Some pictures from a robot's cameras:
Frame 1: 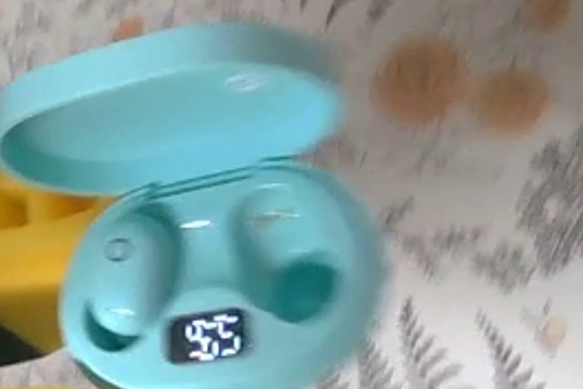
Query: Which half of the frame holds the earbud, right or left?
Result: left
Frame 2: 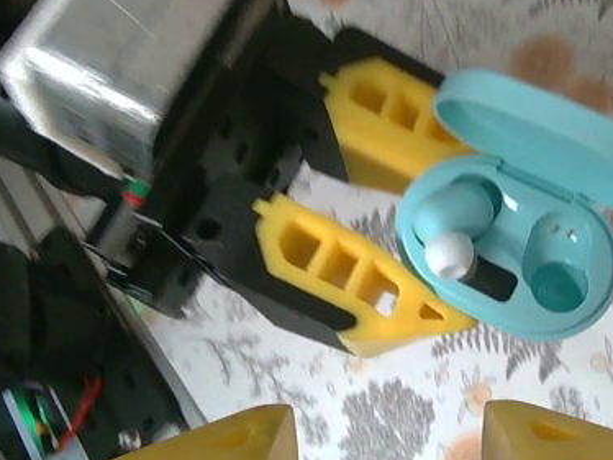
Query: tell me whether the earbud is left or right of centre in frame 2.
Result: right
